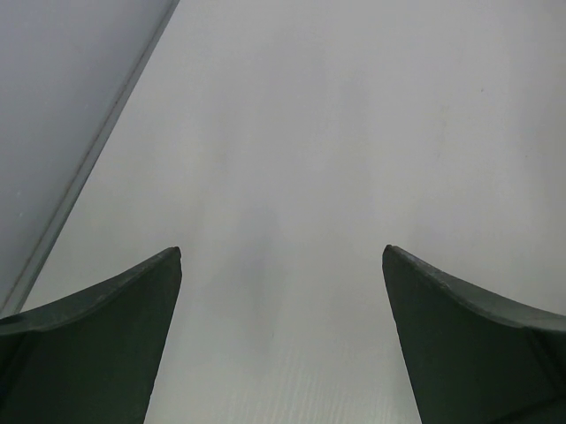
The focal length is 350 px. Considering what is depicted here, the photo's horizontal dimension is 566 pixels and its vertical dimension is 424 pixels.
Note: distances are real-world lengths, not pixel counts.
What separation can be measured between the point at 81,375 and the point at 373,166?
0.277 m

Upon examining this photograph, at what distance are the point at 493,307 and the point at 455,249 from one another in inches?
8.75

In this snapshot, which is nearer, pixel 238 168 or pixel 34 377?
pixel 34 377

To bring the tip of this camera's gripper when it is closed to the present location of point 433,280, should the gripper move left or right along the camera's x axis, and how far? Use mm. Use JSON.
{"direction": "right", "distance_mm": 46}

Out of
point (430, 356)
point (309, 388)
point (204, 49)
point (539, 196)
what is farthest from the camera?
point (204, 49)

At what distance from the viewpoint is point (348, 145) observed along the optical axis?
0.319m

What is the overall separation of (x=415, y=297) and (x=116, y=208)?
24.7 cm

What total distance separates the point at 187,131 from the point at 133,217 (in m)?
0.093

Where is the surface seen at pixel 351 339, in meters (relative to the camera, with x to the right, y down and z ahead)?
(0.048, 0.091, 0.251)

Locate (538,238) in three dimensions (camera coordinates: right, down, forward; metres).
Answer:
(0.216, 0.020, 0.293)

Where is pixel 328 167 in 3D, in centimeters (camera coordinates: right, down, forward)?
(3.8, -4.2, 30.8)

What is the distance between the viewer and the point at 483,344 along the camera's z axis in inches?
2.97

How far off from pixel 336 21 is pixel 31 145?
32.7 cm

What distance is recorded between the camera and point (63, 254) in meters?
0.263

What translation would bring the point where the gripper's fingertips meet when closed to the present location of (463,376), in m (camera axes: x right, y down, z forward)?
(0.045, 0.022, -0.066)

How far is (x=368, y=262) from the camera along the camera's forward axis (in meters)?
0.275

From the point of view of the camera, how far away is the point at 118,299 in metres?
0.094

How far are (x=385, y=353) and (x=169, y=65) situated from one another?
0.328 meters

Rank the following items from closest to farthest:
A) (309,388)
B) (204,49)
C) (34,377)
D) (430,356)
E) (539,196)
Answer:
(34,377) < (430,356) < (309,388) < (539,196) < (204,49)

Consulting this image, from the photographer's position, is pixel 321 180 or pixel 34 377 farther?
pixel 321 180

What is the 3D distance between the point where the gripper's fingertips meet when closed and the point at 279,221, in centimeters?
13.5

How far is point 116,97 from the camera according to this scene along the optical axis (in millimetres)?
344

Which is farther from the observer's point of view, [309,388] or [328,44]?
[328,44]

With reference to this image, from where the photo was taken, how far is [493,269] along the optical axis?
279 mm

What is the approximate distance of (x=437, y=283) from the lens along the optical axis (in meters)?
0.101

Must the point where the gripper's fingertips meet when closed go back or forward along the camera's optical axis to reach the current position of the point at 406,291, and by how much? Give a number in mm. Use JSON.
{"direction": "back", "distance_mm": 27}

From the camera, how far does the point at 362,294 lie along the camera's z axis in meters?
0.264
